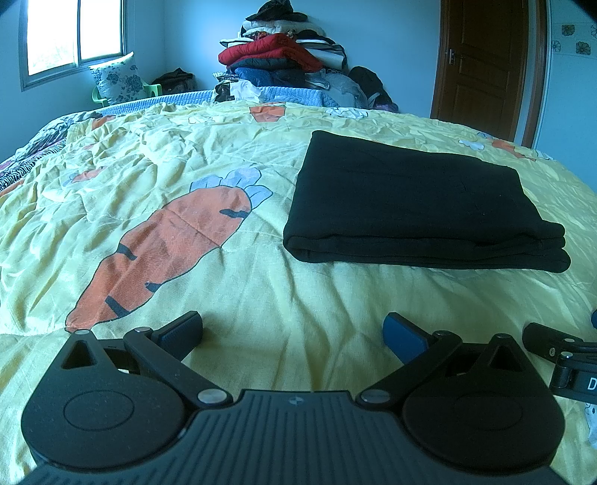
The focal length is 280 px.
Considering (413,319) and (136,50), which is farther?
(136,50)

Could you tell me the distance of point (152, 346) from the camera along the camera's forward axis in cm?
8.1

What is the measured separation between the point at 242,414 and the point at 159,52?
315.9cm

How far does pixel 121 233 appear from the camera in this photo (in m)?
0.21

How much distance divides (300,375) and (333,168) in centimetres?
20.1

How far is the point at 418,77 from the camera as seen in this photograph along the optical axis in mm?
1909

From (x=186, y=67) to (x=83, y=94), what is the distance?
3.796 ft

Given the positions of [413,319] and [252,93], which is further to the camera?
[252,93]

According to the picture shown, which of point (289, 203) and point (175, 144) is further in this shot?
point (175, 144)

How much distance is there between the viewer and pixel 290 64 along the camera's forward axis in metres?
1.53

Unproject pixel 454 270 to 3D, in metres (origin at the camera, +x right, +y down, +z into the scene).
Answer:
(0.118, 0.015, 0.182)

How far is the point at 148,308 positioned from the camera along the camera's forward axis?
15.5 centimetres

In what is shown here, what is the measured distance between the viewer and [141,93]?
5.672ft

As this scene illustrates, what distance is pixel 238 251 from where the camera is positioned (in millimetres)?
201

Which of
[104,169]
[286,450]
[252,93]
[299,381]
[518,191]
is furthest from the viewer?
[252,93]

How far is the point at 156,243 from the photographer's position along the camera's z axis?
0.684 ft

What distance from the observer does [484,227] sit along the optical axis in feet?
0.59

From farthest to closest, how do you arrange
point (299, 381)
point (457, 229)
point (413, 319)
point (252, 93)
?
point (252, 93) → point (457, 229) → point (413, 319) → point (299, 381)

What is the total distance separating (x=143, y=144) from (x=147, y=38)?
8.646 feet

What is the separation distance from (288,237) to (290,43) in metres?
1.88

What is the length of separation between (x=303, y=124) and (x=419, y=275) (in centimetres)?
40.5

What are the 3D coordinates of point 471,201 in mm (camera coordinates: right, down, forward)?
(164, -45, 218)

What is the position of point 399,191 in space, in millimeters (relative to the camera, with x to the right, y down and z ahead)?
(91, -51, 229)
